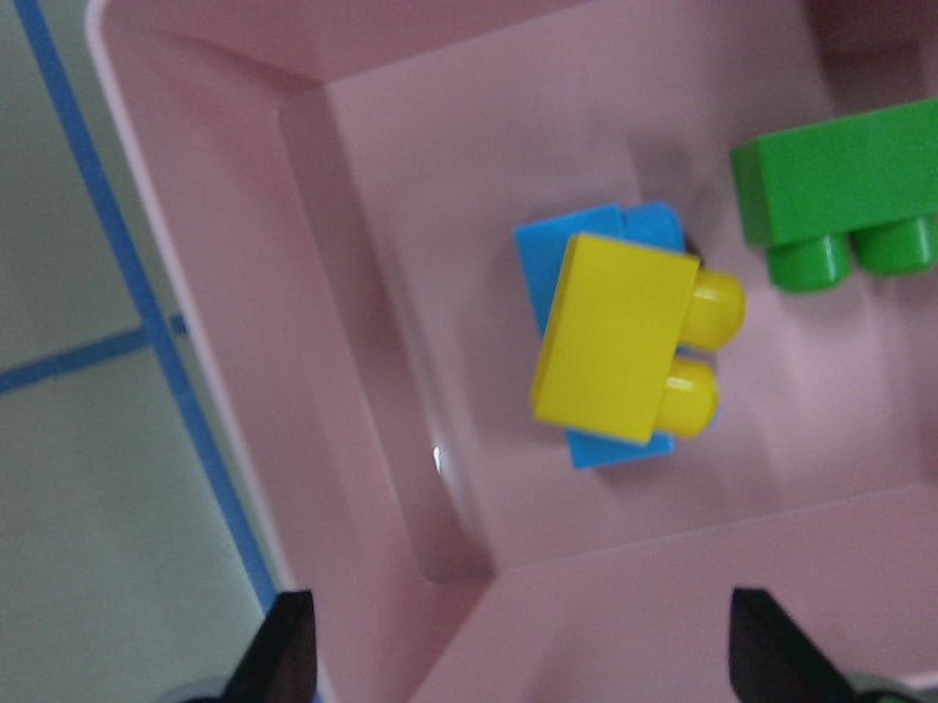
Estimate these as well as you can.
1. Find the left/right offset of the blue block near <652, 226> relative to the tips of the gripper. Use centimetres. Roughly is fine. Leave out the unit. Positive means right.
+6
2. Is the yellow block near <630, 300> found on the right side of the jaws from the camera's view? (yes/no)
Yes.
3. my fingertips and the green block near <822, 189>: how far apart in centimetres? Roughly is fine. Leave out the unit.
18
4. in gripper frame, up/down to the yellow block near <630, 300> in centimetres? Roughly is fine. Leave out the unit. Count up as positive.
+7
5. Along the direction of approach, how far does the yellow block near <630, 300> lie ahead of the tips in centimetres? Roughly is fine. Leave out the unit.
7
6. What is the projected distance from the fingertips to the blue block near <652, 226> along the approach direction in centimetres? Roughly is fine. Leave out the unit.
11
7. Figure out if the end effector must move up or down in its own image frame to point at the blue block near <652, 226>.
up
